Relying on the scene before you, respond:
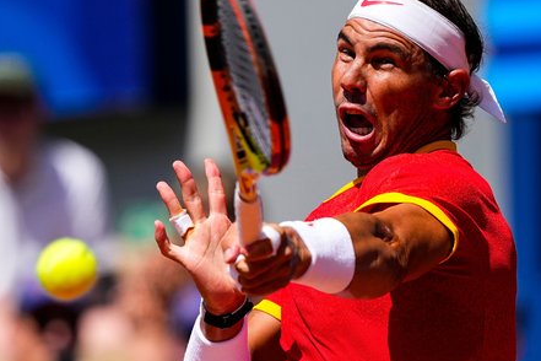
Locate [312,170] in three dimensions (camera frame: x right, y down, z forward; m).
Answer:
(0.20, -0.05, 14.97)

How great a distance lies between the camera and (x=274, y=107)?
16.9 feet

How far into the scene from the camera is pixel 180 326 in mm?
12714

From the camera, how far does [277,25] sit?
1652 centimetres

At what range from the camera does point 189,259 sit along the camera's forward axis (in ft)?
21.0

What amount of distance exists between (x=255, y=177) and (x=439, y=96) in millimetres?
1007

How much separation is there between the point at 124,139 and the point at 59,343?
7423mm

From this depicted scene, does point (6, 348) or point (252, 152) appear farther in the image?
point (6, 348)

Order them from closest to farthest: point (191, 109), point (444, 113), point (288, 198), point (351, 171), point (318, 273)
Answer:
point (318, 273), point (444, 113), point (351, 171), point (288, 198), point (191, 109)

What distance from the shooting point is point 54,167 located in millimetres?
15398

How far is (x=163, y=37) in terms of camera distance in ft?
63.1

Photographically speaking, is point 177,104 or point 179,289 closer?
point 179,289

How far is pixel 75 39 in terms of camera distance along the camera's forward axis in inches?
781

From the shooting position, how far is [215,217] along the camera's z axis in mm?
6481

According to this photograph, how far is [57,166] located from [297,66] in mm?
1498

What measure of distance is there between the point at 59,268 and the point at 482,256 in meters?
1.76

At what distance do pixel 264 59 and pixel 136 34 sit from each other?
14342 millimetres

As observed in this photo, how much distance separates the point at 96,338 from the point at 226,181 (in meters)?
1.01

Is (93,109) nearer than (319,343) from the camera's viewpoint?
No

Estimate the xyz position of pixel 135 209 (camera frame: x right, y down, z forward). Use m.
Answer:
(-0.79, 0.17, 18.72)

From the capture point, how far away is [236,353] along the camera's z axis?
21.8ft

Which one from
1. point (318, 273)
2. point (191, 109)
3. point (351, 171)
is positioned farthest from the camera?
point (191, 109)

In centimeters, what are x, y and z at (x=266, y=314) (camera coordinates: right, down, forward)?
(-1, 29, 693)
